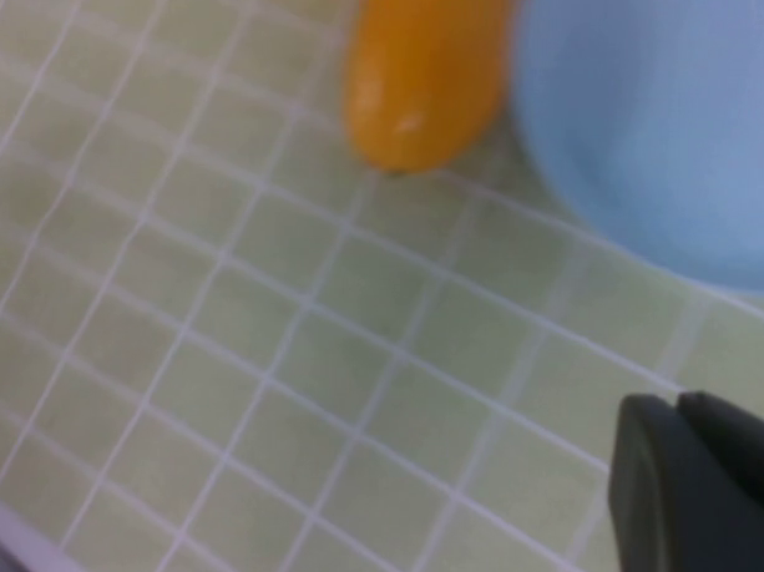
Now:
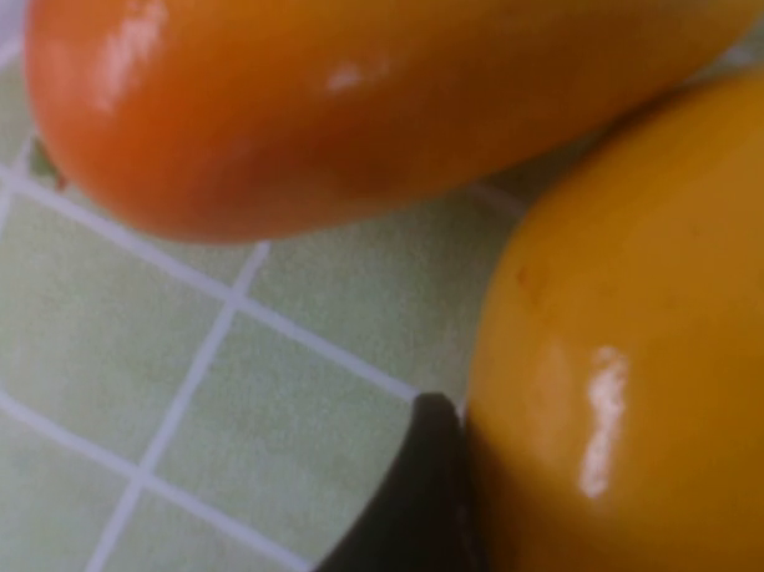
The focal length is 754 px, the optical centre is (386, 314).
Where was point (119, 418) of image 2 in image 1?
[215, 74]
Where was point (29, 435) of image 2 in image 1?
[178, 86]
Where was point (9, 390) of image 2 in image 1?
[173, 69]
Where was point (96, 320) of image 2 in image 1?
[211, 36]
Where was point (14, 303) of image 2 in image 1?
[179, 33]
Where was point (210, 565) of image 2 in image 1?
[247, 129]
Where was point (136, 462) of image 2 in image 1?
[221, 92]
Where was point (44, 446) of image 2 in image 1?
[184, 90]
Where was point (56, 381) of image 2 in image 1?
[192, 63]
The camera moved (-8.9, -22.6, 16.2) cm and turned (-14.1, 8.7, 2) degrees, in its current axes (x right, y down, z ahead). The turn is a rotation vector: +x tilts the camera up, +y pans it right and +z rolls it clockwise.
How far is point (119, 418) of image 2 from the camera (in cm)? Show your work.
Same point in image 1: (215, 74)
Lens distortion: small
Corrected for the turn = (215, 74) rotated by (14.1, -8.7, -2) degrees = (45, -163)
Disparity in y = -163 − 418 = -581 px
Pixels from centre = -163 − 314 = -477 px
Depth = (focal length × move down − pixels from centre × move ahead) ÷ disparity = (754 × (-22.6) − (-477) × 16.2) ÷ (-581) = (-17040.4 − (-7727.4)) ÷ (-581) = -9313 ÷ (-581) = 16.0 cm
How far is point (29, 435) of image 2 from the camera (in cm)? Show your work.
Same point in image 1: (178, 86)
Lens distortion: small
Corrected for the turn = (178, 86) rotated by (14.1, -8.7, -2) degrees = (1, -149)
Disparity in y = -149 − 435 = -584 px
Pixels from centre = -149 − 314 = -463 px
Depth = (focal length × move down − pixels from centre × move ahead) ÷ disparity = (754 × (-22.6) − (-463) × 16.2) ÷ (-584) = (-17040.4 − (-7500.6)) ÷ (-584) = -9539.8 ÷ (-584) = 16.3 cm
